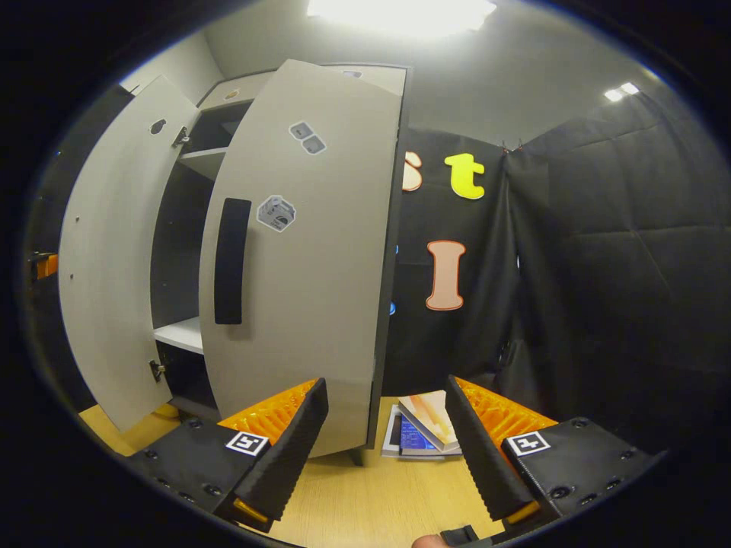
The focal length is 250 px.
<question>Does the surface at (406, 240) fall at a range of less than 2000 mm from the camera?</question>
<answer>yes</answer>
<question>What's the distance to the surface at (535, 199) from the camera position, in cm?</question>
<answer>72.3 cm</answer>
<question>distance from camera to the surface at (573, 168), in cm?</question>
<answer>50.6 cm</answer>
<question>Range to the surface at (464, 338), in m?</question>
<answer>0.920 m</answer>
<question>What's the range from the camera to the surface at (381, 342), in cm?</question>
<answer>33.8 cm</answer>
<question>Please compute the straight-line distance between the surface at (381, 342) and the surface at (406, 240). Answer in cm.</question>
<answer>66.4 cm</answer>
